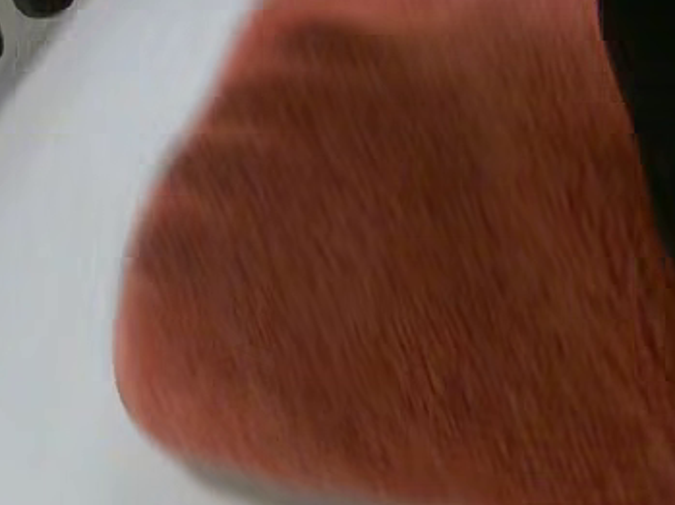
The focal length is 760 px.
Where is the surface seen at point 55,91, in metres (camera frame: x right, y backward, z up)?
(-0.207, -0.537, 0.118)

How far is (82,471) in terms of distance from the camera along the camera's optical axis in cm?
25.1

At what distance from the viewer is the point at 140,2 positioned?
0.53 metres

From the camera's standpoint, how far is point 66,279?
0.34 m

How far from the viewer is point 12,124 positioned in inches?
22.29

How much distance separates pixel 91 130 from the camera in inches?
17.04

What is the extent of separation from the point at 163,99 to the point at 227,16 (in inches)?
2.25

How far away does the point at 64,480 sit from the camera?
0.25m

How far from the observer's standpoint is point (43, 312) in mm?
337

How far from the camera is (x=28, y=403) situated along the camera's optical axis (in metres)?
0.30

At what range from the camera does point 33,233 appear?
39.8 centimetres

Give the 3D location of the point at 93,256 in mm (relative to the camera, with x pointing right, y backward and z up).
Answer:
(-111, -338, -2)

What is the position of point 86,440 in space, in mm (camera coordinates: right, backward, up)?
(-88, -261, -66)
